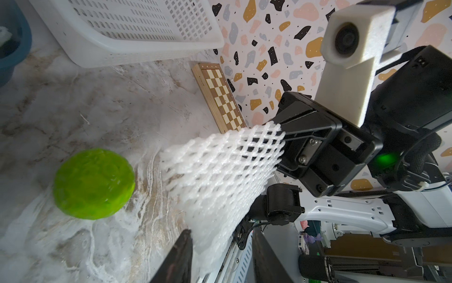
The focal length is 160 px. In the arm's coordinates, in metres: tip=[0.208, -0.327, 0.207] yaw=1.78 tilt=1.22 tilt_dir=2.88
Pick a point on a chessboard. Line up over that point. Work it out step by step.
Chessboard: pixel (211, 80)
Going straight down, the gripper lands at: (106, 242)
Offset right in the image ≈ 0.127 m
Offset up in the image ≈ 0.374 m
Image right, in the arm's axes = (cos(yaw), sin(yaw)) = (cos(1.78), sin(1.78)) = (-0.208, 0.978)
Image up, in the arm's axes = (-sin(yaw), cos(yaw)) = (-0.978, -0.208)
Move = offset right × image right + offset up × image up = 0.127 × (-0.208, 0.978) + 0.374 × (-0.978, -0.208) = (-0.392, 0.046) m
New position = tip + move = (0.208, -0.327) + (-0.392, 0.046) = (-0.184, -0.281) m
Length of the move = √((-0.392)² + 0.046²) = 0.395 m
Lined up to begin with (within 0.02 m)? 0.395 ≥ 0.02, so no
